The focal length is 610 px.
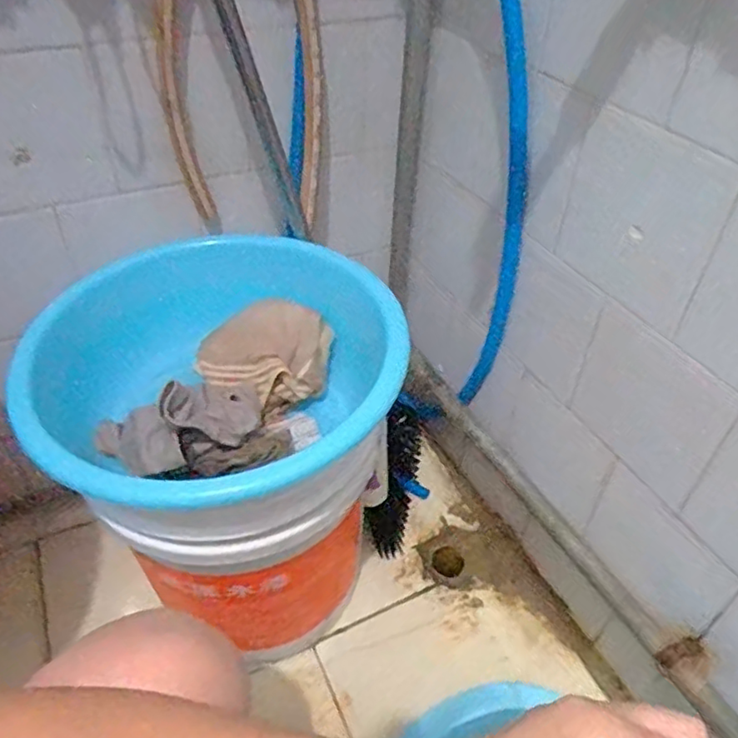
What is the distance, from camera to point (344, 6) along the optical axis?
65.3cm

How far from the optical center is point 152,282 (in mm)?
627

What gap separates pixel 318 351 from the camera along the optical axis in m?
0.619

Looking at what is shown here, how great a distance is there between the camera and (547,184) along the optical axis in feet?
1.924

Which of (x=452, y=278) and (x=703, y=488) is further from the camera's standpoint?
(x=452, y=278)

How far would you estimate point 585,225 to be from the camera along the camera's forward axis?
22.09 inches

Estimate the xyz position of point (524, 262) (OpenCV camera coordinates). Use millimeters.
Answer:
(166, -114, 650)

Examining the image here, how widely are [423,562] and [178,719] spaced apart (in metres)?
0.605

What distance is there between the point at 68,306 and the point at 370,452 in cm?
31.5

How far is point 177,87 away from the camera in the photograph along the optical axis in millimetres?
631

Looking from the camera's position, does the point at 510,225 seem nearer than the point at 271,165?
Yes

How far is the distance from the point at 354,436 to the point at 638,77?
0.349 m

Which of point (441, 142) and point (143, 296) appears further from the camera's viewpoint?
point (441, 142)

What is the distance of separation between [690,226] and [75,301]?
536 millimetres

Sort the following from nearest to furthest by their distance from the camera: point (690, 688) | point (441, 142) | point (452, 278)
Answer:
point (690, 688) → point (441, 142) → point (452, 278)

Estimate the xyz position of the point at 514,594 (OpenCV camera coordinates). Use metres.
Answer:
(0.195, 0.302, 0.816)

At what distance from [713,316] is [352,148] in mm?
478

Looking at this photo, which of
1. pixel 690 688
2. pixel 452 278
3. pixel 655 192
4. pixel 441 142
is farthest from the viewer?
pixel 452 278

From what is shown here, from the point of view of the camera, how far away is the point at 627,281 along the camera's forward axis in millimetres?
532

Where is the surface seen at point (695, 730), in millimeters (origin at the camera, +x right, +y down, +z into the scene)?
(133, 147, 248)

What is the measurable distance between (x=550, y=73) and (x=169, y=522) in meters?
0.499

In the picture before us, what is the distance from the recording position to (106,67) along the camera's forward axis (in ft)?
1.999

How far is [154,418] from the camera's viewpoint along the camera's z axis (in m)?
0.534
